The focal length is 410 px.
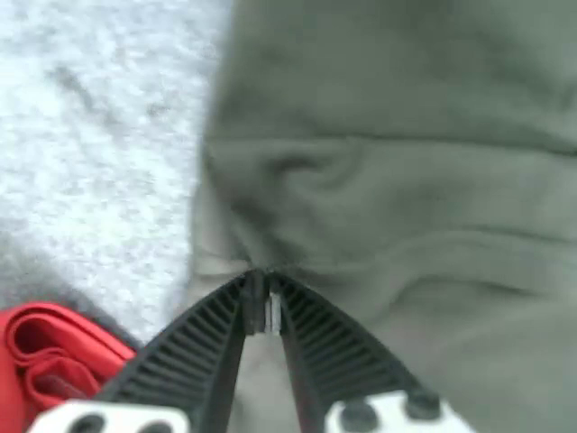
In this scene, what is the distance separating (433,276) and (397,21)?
0.083 meters

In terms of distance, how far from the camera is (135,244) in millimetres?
146

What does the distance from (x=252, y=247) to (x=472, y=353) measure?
0.305ft

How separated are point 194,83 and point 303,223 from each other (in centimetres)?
5.6

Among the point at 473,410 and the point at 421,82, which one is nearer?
the point at 421,82

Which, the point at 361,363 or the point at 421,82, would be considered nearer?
the point at 361,363

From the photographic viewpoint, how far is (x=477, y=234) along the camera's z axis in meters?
0.137

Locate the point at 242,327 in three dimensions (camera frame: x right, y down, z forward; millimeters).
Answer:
(-12, 30, 112)

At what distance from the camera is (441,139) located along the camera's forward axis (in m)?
0.125

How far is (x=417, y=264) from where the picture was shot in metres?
0.141

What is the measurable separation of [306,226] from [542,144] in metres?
0.077

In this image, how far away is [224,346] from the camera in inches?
3.73

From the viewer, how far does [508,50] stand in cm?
11.5

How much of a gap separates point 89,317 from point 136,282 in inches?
0.98

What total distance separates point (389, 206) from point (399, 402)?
0.069 metres

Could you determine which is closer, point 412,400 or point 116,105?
point 412,400

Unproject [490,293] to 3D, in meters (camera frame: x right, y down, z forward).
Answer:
(0.073, 0.027, 0.146)

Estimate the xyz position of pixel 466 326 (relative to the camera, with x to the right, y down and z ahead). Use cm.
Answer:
(6.6, 4.0, 15.1)

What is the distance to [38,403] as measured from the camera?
13.8 cm

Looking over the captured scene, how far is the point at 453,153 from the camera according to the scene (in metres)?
0.127

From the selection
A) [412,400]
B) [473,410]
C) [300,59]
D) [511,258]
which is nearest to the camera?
[412,400]

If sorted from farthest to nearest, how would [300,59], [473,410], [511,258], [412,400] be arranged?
[473,410] → [511,258] → [300,59] → [412,400]

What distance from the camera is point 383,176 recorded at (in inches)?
5.10
